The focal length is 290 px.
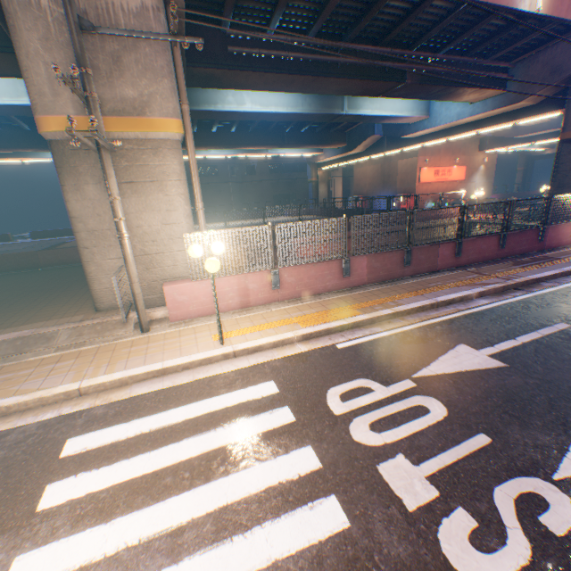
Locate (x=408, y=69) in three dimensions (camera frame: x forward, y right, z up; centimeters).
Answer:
(1357, 583, 1028)

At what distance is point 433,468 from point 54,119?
391 inches

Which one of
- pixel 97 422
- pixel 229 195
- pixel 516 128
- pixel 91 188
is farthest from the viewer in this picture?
pixel 229 195

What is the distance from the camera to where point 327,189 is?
140 feet

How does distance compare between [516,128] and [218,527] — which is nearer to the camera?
[218,527]

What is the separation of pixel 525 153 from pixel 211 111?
6537cm

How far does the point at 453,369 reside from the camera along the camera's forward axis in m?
5.14

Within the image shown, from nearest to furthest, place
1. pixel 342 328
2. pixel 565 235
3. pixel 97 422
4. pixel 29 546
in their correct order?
pixel 29 546
pixel 97 422
pixel 342 328
pixel 565 235

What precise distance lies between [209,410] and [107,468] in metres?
1.43

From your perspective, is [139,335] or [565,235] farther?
[565,235]

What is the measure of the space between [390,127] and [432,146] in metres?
9.34

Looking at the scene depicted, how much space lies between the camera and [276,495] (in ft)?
10.5

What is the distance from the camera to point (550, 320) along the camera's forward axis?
6.66 metres

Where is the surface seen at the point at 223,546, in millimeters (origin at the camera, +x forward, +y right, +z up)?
(2754, -598, -2517)

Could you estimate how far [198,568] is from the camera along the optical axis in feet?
8.53

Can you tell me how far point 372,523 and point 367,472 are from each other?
21.8 inches

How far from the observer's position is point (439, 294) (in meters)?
8.12

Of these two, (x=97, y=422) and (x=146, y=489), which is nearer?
(x=146, y=489)

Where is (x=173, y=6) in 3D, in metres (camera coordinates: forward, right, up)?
(5.25, -2.06, 5.13)

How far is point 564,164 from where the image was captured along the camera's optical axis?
49.0 ft

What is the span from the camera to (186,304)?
292 inches

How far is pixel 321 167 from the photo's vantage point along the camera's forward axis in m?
39.9

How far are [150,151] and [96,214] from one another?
218 centimetres
